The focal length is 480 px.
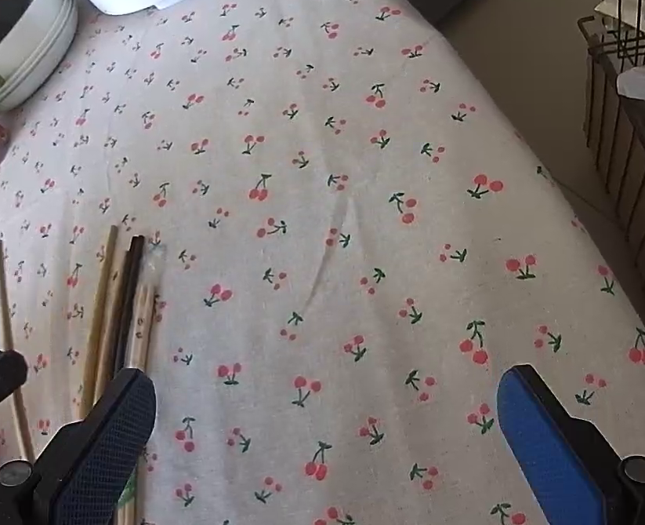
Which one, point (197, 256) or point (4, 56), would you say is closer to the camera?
point (197, 256)

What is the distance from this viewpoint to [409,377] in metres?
0.202

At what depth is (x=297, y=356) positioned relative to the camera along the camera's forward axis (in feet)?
0.742

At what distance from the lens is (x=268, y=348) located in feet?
0.765

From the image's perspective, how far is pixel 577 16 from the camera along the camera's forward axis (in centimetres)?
57.3

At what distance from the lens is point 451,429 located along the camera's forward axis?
186 millimetres

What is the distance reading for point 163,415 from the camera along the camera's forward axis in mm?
240

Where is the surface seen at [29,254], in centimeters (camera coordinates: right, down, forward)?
(-23.1, -0.4, 33.1)

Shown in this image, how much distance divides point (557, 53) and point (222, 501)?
64.9cm

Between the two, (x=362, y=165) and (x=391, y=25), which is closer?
(x=362, y=165)

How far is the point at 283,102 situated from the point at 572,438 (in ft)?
0.853

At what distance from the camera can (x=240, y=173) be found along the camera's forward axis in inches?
11.06

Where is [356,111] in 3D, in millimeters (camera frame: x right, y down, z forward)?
(20, -87, 267)

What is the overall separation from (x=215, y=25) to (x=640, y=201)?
38.5 centimetres

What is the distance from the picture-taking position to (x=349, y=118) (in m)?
0.267

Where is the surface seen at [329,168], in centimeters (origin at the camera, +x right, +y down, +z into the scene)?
(0.4, -5.1, 25.9)

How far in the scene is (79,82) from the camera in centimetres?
39.2

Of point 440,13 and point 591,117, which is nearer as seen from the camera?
point 591,117

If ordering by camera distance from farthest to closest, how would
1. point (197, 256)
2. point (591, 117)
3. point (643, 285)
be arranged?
point (591, 117)
point (643, 285)
point (197, 256)

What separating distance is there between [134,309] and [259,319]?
0.085m

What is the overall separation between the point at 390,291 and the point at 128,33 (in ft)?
1.176

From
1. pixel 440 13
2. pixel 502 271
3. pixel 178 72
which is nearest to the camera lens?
pixel 502 271

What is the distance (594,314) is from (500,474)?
0.077 m
